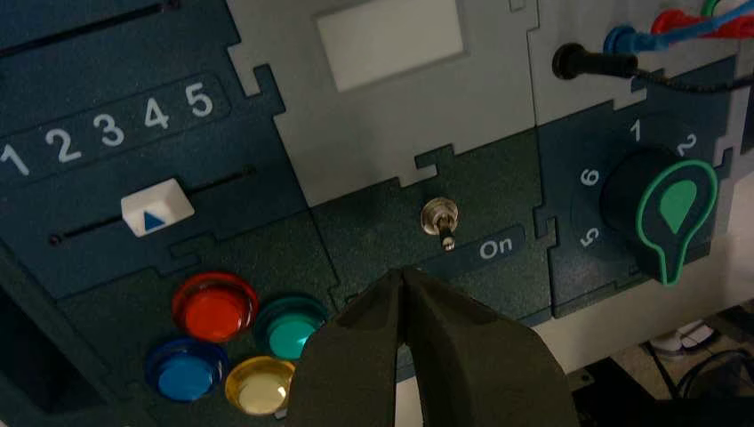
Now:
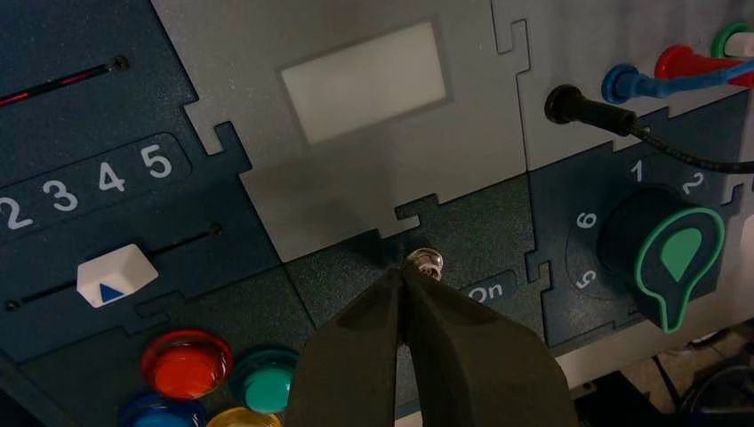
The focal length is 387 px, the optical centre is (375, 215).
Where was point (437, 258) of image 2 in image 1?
[453, 208]
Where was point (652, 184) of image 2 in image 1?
[649, 144]
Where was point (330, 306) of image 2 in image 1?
[351, 254]
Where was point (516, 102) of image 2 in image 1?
[526, 58]
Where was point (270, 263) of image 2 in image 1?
[297, 207]
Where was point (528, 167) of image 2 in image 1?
[537, 122]
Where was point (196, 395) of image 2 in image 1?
[222, 338]
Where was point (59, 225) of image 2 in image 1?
[105, 159]
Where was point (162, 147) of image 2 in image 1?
[205, 85]
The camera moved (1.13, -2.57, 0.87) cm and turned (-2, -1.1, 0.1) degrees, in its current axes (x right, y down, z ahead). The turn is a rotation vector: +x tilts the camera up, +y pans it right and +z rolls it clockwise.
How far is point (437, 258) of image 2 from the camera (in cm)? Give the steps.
In image 1: (453, 208)
Lens distortion: small
With the camera's turn undone = (453, 208) rotated by (2, 1.1, -0.1) degrees = (461, 194)
Disparity in y = 194 - 258 = -64 px
Pixels from centre = 194 - 215 = -21 px
Depth = (focal length * move down - pixels from centre * move ahead) / disparity = (387 * (-2.57) - (-21) * 0.87) / (-64) = (-994.59 - (-18.27)) / (-64) = -976.32 / (-64) = 15.3 cm
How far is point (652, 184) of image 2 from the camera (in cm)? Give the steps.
In image 1: (649, 144)
Lens distortion: small
With the camera's turn undone = (649, 144) rotated by (2, 1.1, -0.1) degrees = (662, 128)
Disparity in y = 128 - 184 = -56 px
Pixels from centre = 128 - 215 = -87 px
Depth = (focal length * move down - pixels from centre * move ahead) / disparity = (387 * (-2.57) - (-87) * 0.87) / (-56) = (-994.59 - (-75.69)) / (-56) = -918.9 / (-56) = 16.4 cm
